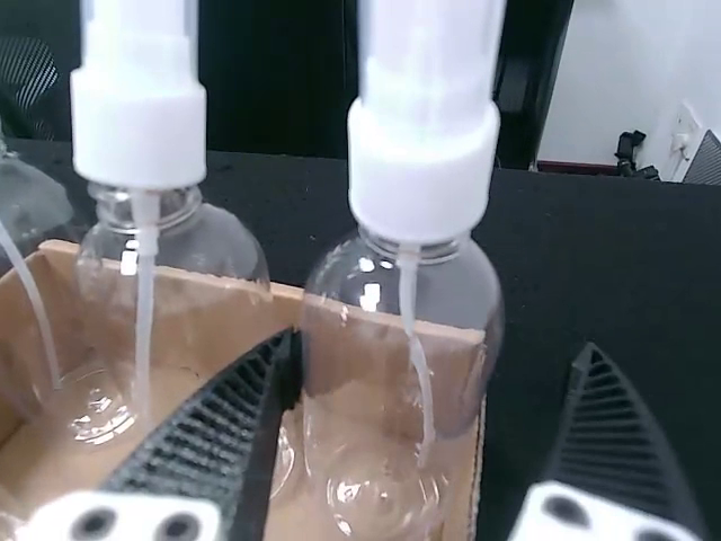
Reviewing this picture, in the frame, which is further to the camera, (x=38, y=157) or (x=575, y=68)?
(x=575, y=68)

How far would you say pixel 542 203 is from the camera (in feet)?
0.86

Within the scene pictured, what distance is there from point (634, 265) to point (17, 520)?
0.25 meters

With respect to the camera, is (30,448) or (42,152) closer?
(30,448)

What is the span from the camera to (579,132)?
4.800 ft

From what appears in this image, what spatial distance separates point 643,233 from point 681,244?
0.051 feet

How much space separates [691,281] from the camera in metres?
0.22

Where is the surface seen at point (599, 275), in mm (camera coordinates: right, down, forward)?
(106, 4, 222)

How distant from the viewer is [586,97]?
140.1cm

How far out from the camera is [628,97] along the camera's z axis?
1.37 metres

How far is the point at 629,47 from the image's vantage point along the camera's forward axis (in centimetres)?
130.2

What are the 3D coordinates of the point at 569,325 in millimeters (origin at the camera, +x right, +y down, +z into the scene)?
(85, 24, 203)

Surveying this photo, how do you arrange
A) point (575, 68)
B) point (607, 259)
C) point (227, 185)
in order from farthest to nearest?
point (575, 68) → point (227, 185) → point (607, 259)

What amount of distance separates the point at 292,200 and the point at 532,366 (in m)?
0.15

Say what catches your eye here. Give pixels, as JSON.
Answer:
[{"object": "box", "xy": [287, 294]}]

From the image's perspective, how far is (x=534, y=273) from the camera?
0.739 ft

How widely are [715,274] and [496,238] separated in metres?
0.09

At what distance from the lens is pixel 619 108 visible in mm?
1398
